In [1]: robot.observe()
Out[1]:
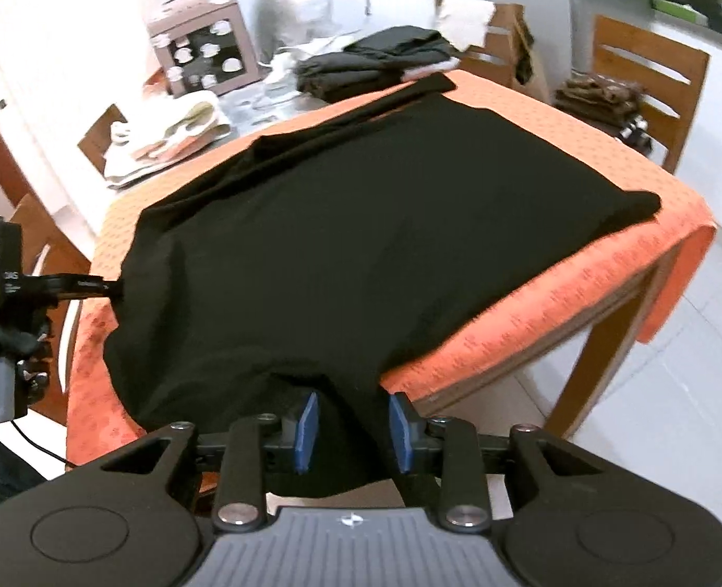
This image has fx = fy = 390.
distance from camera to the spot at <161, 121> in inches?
~26.0 inches.

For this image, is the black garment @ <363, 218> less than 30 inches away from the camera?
Yes.

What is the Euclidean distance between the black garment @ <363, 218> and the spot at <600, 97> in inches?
~30.2 inches.

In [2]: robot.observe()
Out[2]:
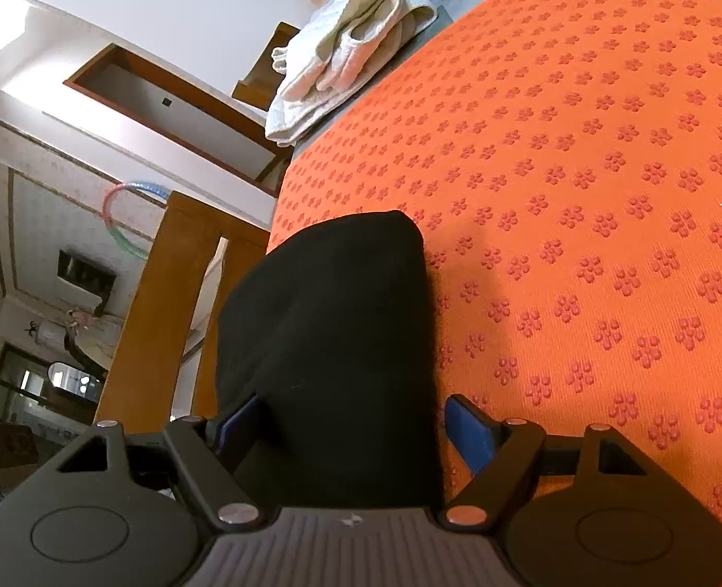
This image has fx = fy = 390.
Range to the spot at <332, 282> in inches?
~7.0 inches.

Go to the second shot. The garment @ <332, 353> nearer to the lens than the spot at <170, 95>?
Yes.

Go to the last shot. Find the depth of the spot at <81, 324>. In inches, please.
~143.1 inches.

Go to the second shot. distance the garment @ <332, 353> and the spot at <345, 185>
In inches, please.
~9.0 inches.

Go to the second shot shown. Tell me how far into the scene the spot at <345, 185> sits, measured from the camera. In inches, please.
~13.8 inches.

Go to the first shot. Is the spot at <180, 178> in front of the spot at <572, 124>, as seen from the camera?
No.

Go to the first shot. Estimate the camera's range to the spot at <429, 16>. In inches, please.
~50.2 inches.

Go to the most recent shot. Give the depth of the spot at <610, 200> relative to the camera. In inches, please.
~5.7 inches.

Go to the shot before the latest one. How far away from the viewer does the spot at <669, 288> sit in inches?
~18.7 inches.

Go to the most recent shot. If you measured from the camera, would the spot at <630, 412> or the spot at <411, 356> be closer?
The spot at <630, 412>.

